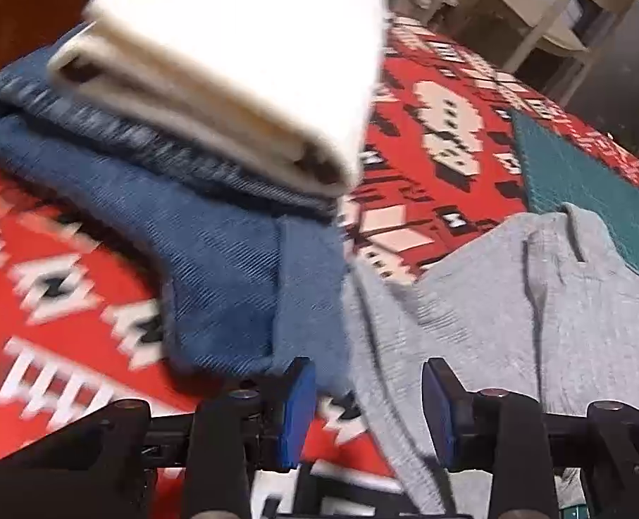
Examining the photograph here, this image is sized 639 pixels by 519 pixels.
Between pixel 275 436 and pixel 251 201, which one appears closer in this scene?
pixel 275 436

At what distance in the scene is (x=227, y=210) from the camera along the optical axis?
0.236 meters

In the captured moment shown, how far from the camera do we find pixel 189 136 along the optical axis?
0.738 ft

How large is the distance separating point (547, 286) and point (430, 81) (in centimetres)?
23.8

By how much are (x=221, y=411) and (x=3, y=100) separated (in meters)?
0.192

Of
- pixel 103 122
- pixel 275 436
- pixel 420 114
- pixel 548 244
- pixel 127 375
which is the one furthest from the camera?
pixel 420 114

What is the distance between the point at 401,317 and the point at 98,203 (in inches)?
5.69

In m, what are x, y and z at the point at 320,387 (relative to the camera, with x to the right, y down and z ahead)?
(0.000, 0.047, 0.190)

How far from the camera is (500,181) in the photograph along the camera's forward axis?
391 millimetres

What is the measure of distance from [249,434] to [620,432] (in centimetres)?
6.8

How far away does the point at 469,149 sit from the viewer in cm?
40.0

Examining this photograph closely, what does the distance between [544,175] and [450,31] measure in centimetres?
139.9

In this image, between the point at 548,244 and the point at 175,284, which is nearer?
the point at 175,284

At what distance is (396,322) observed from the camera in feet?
0.787

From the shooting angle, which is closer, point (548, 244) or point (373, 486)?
point (373, 486)

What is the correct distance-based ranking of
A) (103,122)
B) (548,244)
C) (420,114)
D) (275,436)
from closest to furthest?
(275,436) → (103,122) → (548,244) → (420,114)

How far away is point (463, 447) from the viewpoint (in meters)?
0.096

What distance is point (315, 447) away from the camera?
20.0cm

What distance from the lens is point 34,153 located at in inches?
8.09

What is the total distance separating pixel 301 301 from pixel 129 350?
71mm

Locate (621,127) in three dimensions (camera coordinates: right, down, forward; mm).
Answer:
(1125, -498, 1696)

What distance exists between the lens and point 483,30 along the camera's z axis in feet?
5.009

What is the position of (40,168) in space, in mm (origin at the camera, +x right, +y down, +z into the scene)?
(-122, -38, 202)
